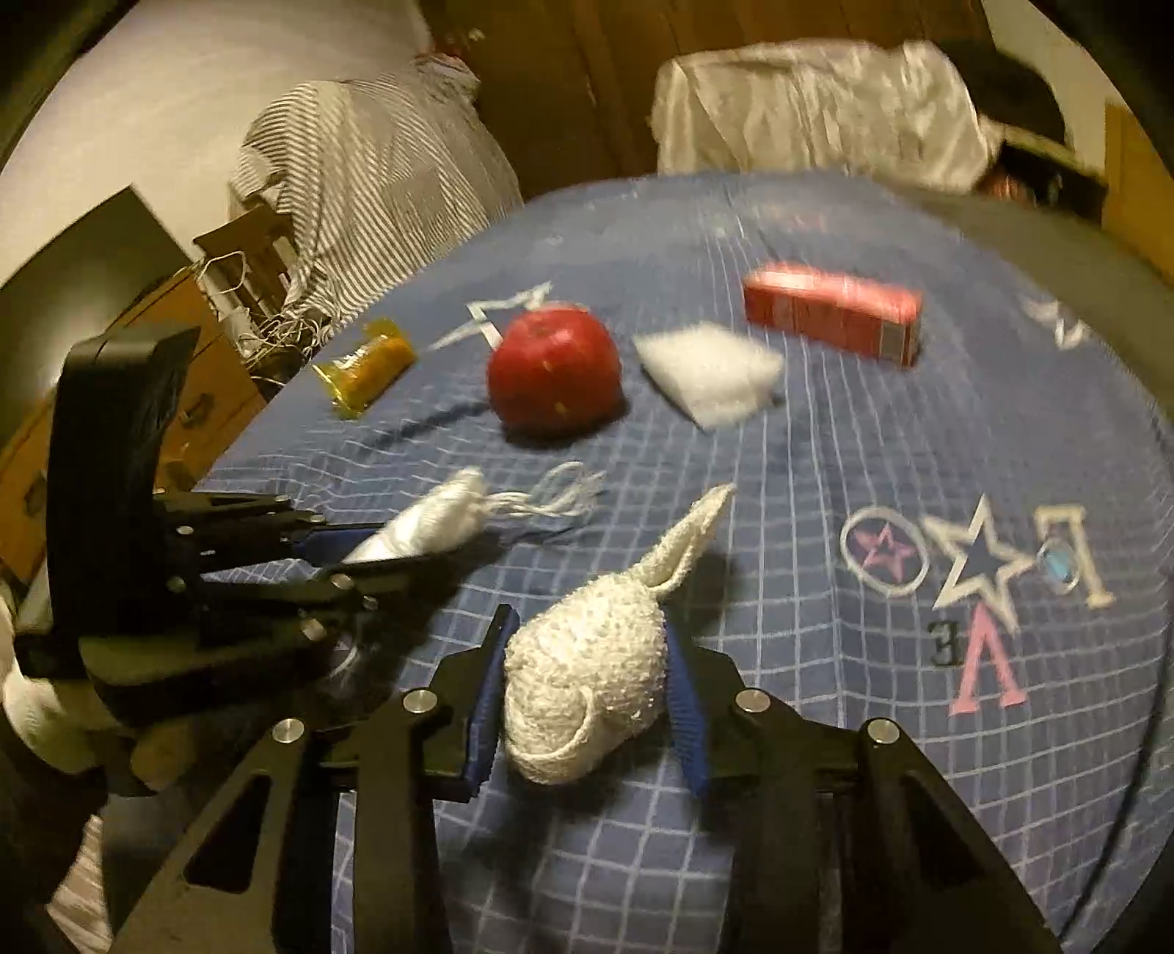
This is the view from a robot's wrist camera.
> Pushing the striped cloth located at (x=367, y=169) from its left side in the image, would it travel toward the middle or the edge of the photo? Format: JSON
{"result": "the middle"}
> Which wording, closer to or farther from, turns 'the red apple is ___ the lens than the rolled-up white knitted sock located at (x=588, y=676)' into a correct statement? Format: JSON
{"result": "farther from"}
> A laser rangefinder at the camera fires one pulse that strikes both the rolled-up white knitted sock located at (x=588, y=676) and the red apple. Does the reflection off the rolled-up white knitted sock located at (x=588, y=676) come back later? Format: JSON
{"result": "no"}
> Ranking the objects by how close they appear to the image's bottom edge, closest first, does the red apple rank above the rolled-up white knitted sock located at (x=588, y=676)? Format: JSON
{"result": "no"}
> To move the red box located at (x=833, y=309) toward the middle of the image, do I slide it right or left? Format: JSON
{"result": "left"}
